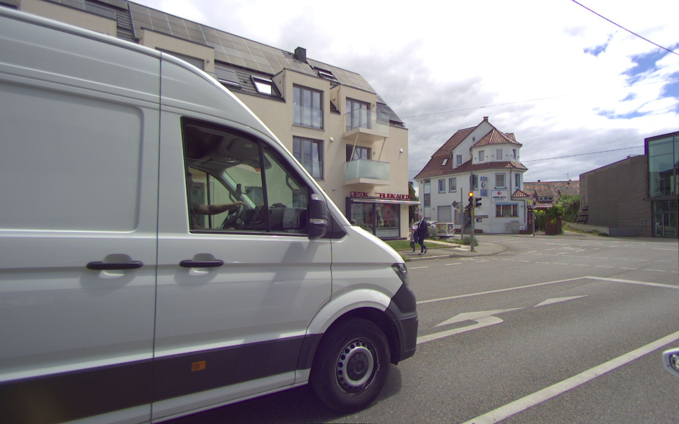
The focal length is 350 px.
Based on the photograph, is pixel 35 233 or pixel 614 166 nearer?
pixel 35 233

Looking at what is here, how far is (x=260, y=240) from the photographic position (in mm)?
2354

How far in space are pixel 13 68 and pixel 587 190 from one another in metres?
56.4

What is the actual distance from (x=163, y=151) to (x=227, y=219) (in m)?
1.76

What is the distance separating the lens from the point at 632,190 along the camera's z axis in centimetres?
3698

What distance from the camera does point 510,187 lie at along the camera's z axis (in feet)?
133

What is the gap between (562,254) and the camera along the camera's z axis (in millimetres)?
16234

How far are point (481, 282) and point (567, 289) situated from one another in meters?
1.77

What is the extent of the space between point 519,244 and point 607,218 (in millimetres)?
27462

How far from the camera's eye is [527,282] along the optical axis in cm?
859

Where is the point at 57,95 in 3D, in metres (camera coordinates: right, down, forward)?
(-1.51, -0.61, 1.85)

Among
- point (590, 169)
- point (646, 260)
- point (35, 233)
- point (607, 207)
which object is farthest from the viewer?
point (590, 169)

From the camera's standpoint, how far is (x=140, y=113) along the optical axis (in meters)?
2.07

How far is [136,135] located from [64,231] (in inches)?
69.7

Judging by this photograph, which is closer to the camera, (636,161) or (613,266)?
(613,266)

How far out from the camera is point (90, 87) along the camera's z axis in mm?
1937

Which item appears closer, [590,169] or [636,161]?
[636,161]

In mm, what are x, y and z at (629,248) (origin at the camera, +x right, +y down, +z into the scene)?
(15134, 1725, 18343)

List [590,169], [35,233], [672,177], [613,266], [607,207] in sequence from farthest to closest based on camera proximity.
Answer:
[590,169]
[607,207]
[672,177]
[613,266]
[35,233]

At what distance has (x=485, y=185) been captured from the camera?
41197 mm

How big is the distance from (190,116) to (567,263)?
1406 centimetres

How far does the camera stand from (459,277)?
31.3 ft

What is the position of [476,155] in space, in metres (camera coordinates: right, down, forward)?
(16.42, -6.97, 42.57)
